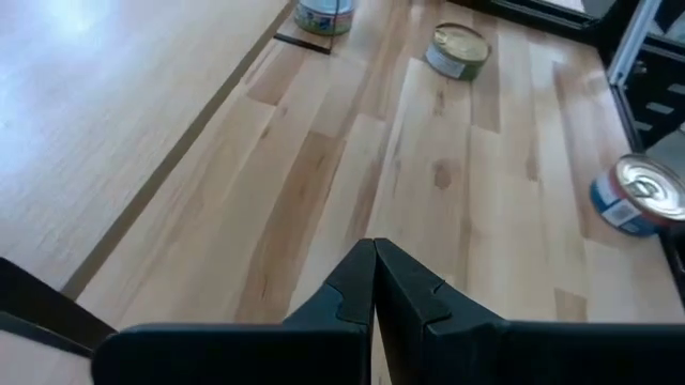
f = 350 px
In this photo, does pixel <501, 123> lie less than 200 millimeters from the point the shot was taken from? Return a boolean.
false

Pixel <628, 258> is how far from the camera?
roughly 34.7 centimeters

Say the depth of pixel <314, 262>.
roughly 28.8 centimeters

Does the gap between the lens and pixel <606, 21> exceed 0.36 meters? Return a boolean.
true

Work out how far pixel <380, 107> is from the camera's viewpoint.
roughly 41.4 centimeters

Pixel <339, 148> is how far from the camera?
roughly 36.6 centimeters

